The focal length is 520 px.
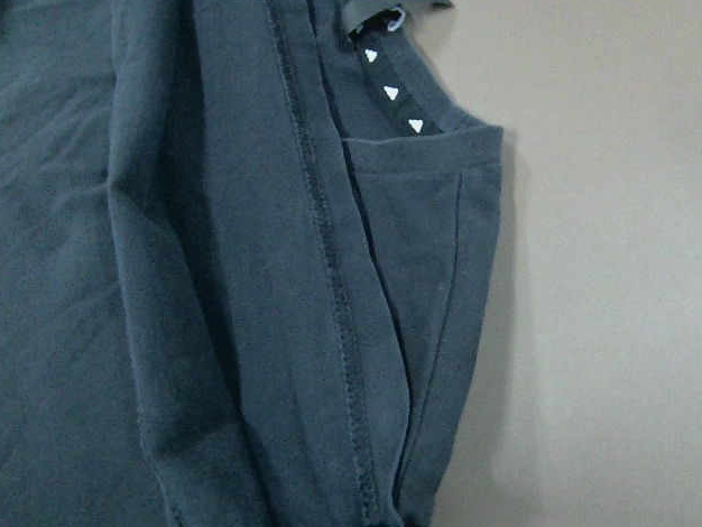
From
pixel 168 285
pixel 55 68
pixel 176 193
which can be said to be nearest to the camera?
pixel 168 285

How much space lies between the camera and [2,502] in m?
0.199

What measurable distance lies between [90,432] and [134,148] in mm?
115

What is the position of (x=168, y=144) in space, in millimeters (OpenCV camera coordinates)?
(-80, -53, 228)

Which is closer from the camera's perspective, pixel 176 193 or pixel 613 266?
pixel 613 266

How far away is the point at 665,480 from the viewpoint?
16.5 centimetres

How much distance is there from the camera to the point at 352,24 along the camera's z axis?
0.224 m

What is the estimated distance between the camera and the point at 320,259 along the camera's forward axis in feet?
0.653

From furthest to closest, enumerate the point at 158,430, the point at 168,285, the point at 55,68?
the point at 55,68 > the point at 168,285 > the point at 158,430

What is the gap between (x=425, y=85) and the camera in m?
0.212

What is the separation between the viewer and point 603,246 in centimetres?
18.8

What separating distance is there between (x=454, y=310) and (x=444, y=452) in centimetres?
4.8

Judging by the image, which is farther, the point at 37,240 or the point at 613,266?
the point at 37,240

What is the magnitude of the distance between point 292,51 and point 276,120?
0.033m

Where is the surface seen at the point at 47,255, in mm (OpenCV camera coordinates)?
(-134, -4, 230)

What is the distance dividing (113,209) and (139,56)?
0.075m

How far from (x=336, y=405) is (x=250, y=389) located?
0.034m

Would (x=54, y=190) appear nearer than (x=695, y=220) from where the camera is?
No

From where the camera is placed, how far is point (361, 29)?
0.227 m

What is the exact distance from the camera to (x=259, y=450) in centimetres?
18.5

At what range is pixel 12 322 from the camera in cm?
22.4

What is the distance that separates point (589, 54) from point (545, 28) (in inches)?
0.85

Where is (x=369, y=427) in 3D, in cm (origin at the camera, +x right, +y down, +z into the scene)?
(0.6, 5.6, 17.8)
